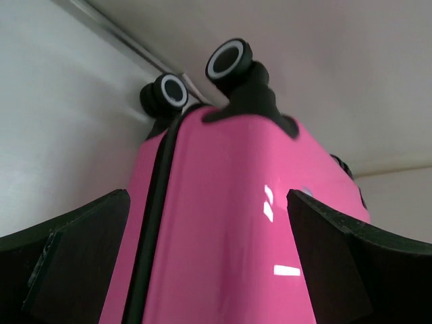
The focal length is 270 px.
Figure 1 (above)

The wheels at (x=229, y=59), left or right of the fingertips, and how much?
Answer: right 1.8 cm
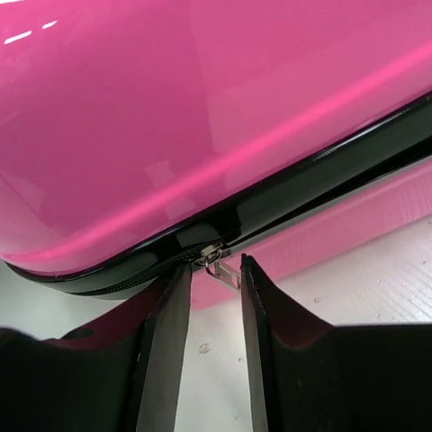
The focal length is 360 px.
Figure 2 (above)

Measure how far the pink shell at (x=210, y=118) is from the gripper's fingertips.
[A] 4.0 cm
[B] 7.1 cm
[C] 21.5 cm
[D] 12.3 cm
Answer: B
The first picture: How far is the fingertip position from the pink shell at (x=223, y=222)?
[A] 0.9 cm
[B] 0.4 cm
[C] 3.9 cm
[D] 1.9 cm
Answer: C
